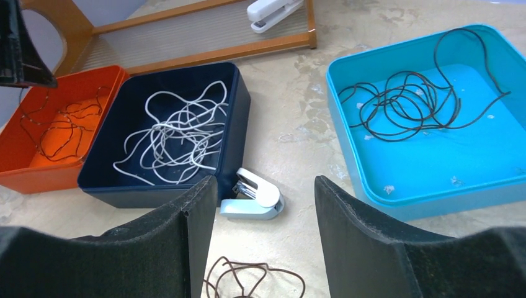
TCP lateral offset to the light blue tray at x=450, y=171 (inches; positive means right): 7
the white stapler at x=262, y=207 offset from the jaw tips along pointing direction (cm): 5
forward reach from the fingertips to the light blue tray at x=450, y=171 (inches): 3
